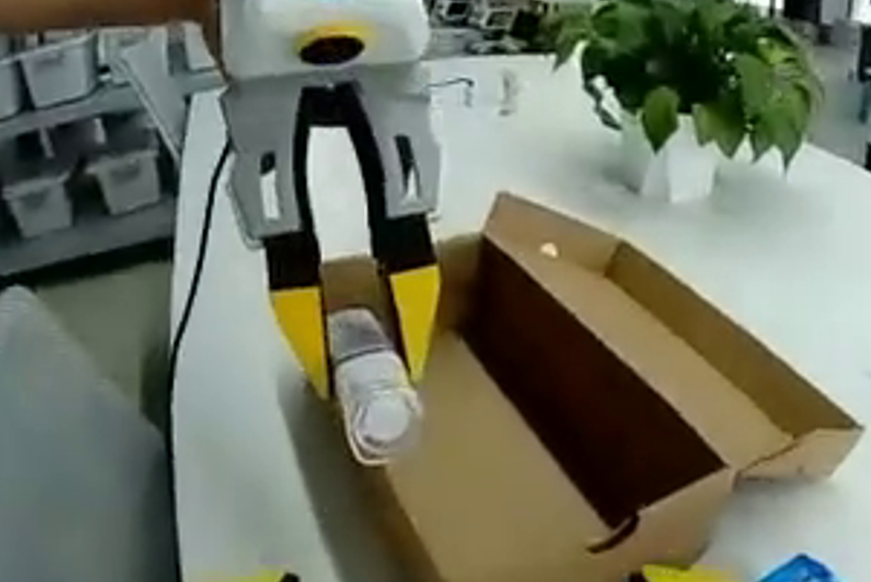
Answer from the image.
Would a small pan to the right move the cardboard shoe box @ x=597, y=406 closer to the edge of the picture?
No.

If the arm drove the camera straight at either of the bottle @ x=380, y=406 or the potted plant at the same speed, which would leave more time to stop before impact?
The potted plant.

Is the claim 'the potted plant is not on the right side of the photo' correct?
No.

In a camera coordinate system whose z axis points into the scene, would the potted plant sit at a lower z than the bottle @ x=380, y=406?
No.

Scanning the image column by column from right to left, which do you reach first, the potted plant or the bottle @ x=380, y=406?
The potted plant.

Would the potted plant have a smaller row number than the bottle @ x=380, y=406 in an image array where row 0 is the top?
Yes.

